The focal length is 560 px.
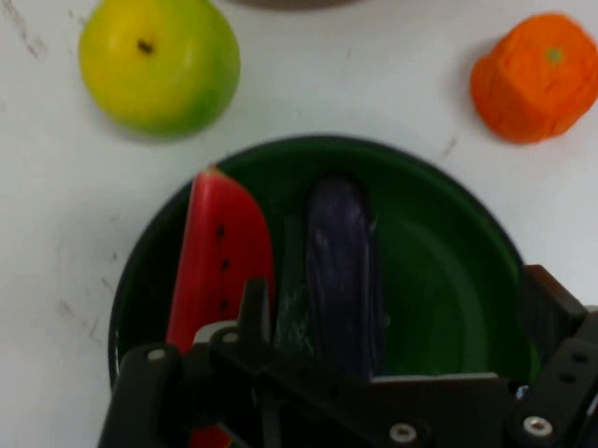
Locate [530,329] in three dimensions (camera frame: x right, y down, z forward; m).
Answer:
(0.069, 0.032, 0.171)

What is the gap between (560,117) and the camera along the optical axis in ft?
0.88

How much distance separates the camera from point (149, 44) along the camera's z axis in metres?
0.28

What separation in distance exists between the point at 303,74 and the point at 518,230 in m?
0.15

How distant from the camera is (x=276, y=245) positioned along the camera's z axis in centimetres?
31.3

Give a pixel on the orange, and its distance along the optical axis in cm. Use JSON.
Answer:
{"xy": [533, 74], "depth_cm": 26.7}

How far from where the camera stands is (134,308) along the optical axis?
307mm

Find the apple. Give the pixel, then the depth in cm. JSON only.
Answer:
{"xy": [158, 62], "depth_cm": 28.2}

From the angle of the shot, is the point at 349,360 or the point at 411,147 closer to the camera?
the point at 349,360

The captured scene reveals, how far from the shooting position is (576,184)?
0.30 m

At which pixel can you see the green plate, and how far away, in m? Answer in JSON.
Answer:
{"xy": [449, 176], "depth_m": 0.287}

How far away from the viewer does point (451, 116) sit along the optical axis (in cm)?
31.6

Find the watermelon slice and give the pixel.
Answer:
[220, 251]

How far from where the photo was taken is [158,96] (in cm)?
28.7

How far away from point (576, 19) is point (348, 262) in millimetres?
188

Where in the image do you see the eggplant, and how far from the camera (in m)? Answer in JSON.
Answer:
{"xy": [341, 262], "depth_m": 0.280}

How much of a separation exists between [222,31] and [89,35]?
66 mm

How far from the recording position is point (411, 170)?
29.0 cm

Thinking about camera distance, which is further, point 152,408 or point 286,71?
point 286,71

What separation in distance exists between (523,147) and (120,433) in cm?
27.1

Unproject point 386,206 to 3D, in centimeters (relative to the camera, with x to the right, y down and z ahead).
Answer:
(4.7, -0.9, 30.8)
